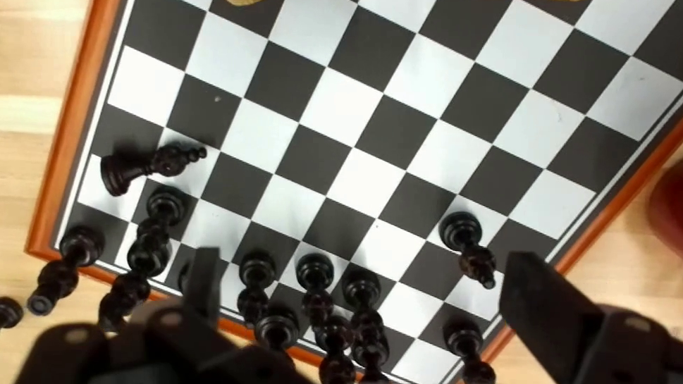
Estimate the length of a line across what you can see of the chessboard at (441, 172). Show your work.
Physical span ≈ 41.1 cm
Edges: (46, 172), (655, 172)
Span in pixels = 655 - 46 = 609 px
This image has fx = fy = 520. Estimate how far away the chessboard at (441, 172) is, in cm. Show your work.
Distance = focal length · physical span / span in pixels = 520 · 41.1 / 609 = 35.1 cm
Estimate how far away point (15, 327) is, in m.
0.453
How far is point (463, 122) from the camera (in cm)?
32.6
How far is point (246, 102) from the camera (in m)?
0.329
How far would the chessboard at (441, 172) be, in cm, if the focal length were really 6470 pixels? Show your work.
Distance = focal length · physical span / span in pixels = 6470 · 41.1 / 609 = 436.6 cm
